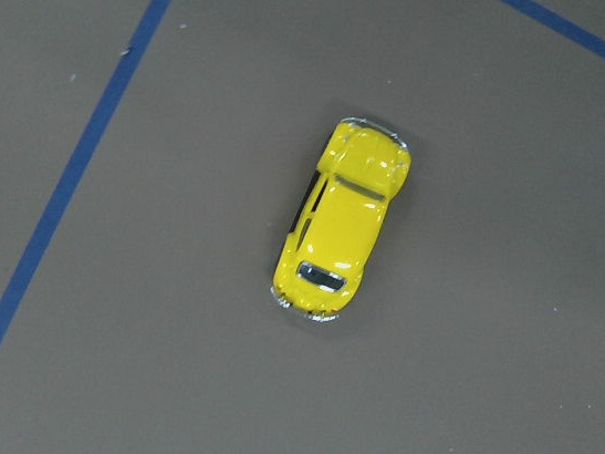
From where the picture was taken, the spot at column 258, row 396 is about 30 cm away.
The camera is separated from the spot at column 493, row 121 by 32 cm.
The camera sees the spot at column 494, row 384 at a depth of 31 cm.
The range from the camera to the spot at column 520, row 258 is 31 cm.
